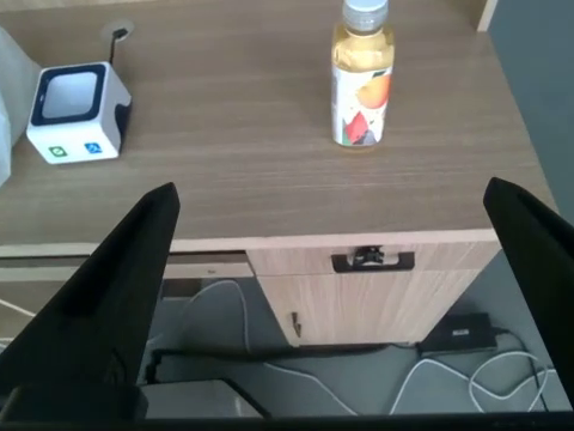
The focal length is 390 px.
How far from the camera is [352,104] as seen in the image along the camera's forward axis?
1.352 ft

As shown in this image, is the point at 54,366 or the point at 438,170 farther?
the point at 438,170

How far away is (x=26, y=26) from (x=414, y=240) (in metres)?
0.750

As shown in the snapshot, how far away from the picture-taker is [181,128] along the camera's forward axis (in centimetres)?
53.5

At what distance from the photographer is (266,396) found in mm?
1028

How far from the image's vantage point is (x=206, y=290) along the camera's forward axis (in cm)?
117.3

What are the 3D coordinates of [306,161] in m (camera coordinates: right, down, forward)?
(0.025, -0.068, 0.487)

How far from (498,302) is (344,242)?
85.5 cm

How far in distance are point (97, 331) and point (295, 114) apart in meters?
0.484

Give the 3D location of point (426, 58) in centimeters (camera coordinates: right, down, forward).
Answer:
(20.3, -23.0, 56.4)

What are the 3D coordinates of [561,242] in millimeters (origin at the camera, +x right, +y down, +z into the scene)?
(65, 6, 91)

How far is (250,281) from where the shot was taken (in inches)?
46.40

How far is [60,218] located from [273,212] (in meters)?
0.258

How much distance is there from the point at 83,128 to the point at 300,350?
816 mm

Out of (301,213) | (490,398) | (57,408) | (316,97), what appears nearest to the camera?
(57,408)

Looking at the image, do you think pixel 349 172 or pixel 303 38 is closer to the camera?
pixel 349 172

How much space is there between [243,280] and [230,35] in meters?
0.730

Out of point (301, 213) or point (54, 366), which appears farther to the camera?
point (301, 213)

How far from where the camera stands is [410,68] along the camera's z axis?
0.556 metres

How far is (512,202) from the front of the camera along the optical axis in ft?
0.348

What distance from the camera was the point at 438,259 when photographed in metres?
0.512

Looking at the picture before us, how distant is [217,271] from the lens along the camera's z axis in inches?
22.17

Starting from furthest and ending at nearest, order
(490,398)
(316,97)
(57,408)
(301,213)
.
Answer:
1. (490,398)
2. (316,97)
3. (301,213)
4. (57,408)
